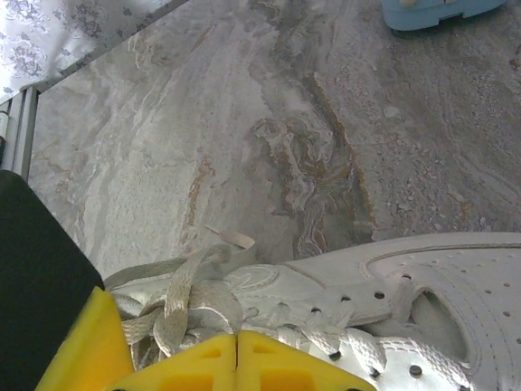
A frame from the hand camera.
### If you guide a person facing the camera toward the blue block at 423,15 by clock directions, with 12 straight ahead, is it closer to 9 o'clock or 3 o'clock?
9 o'clock.

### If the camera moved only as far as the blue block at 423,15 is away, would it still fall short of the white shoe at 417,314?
No.

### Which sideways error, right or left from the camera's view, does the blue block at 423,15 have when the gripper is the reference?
Right.

